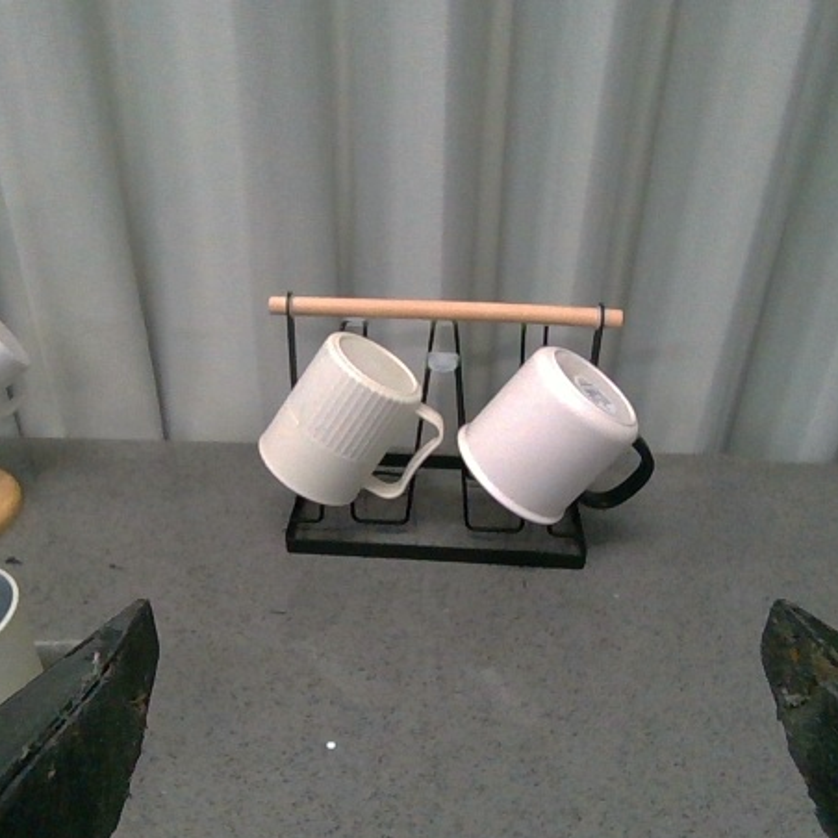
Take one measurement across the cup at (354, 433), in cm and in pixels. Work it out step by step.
Real size ≈ 11.9 cm
Edge pixels: (310, 499), (402, 362)
Size in the image = √((402 − 310)² + (499 − 362)²) = 165 px
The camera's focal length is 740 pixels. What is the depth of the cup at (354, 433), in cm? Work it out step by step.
Depth = focal length × real size ÷ size in the image = 740 × 11.9 ÷ 165 = 53.4 cm
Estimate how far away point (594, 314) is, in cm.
53.0
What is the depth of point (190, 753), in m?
0.411
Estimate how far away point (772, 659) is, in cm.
9.7
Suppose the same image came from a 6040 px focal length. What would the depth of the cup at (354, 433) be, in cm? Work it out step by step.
Depth = focal length × real size ÷ size in the image = 6040 × 11.9 ÷ 165 = 435.6 cm
